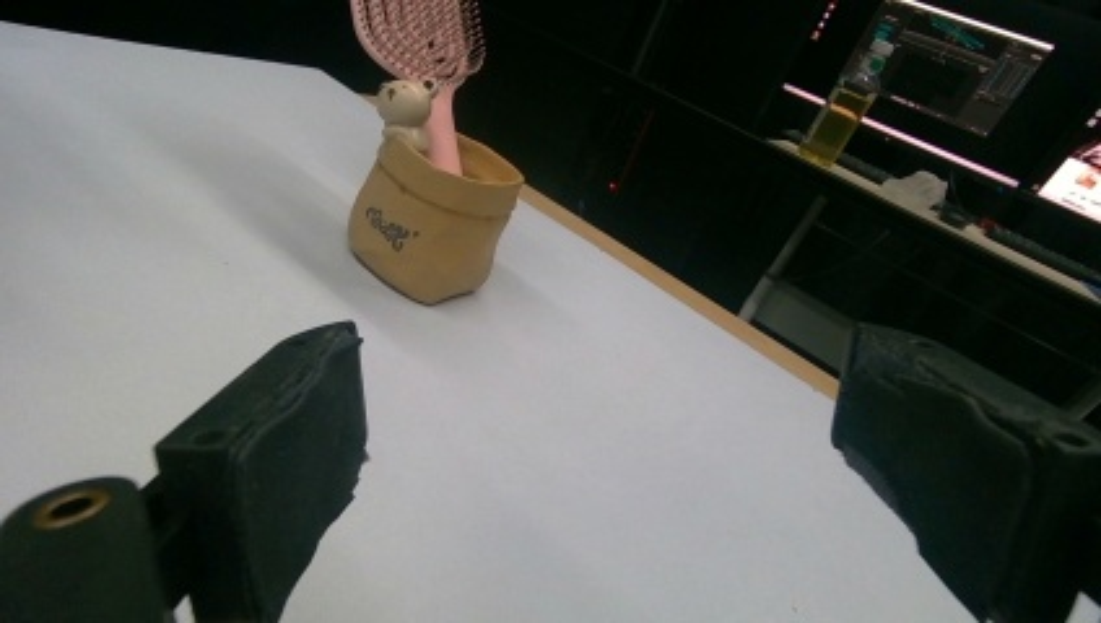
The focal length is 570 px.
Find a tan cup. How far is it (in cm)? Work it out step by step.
Location: (429, 214)
Endpoints: (362, 190), (496, 239)
Size in pixels = sqrt((496 - 362)^2 + (239 - 190)^2) = 143 px
Physical size: about 7.6 cm
Distance = focal length * physical size / size in pixels = 570 * 7.6 / 143 = 30.3 cm
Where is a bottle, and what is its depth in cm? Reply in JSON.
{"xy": [855, 94], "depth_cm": 111.7}
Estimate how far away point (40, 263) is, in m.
0.230
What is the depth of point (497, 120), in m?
1.727
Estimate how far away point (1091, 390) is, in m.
1.317
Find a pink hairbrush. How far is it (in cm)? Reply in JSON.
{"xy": [419, 35], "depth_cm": 31.4}
